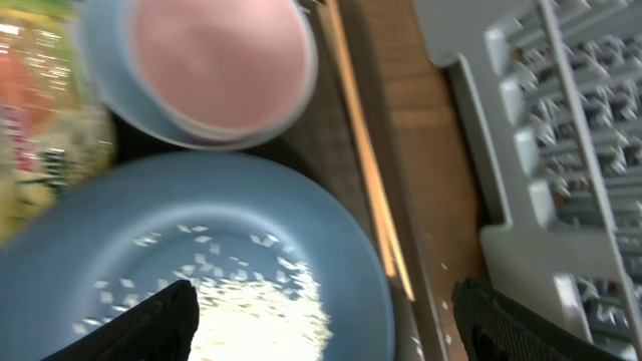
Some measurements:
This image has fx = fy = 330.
Tell me how much farther the gripper must advance to line up with the pale pink cup.
A: 161 mm
B: 84 mm
Answer: B: 84 mm
what in-plane offset gets the end effector aligned with the pale pink cup in the wrist cam view
A: 44 mm left, 61 mm up
B: 44 mm right, 61 mm up
C: 44 mm left, 61 mm down
D: 44 mm right, 61 mm down
Answer: A: 44 mm left, 61 mm up
